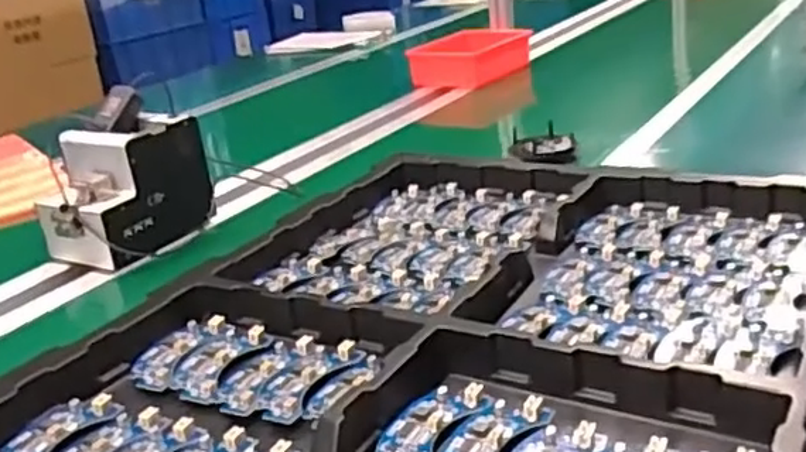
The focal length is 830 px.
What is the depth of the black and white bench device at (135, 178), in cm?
100.9
